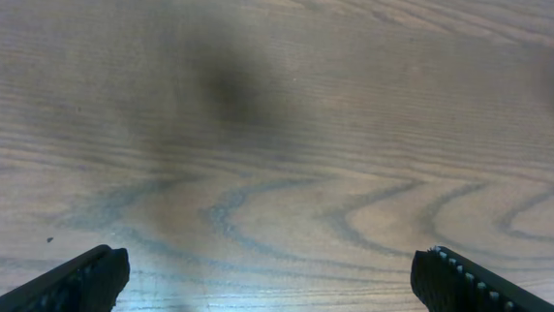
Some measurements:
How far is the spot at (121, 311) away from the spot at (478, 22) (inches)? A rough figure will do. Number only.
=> 19
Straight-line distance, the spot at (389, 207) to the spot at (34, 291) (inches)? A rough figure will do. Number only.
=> 12
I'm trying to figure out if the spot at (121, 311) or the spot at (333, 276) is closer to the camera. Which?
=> spot at (121, 311)
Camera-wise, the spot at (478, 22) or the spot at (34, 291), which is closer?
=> spot at (34, 291)
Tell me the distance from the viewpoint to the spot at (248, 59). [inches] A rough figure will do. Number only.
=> 12
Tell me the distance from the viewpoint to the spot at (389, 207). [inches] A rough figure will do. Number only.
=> 12
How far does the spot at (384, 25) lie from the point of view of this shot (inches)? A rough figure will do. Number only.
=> 14
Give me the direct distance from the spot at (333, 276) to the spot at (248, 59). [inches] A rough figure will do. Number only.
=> 9
